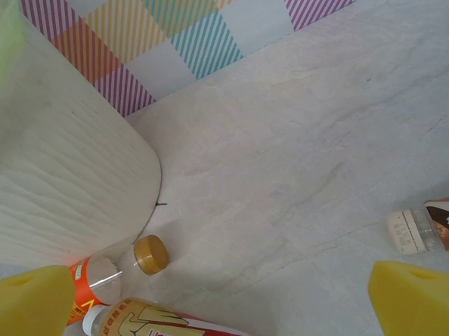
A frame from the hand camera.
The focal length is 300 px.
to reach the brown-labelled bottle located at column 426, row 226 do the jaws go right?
yes
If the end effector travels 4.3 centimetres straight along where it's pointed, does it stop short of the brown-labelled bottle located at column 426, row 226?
yes
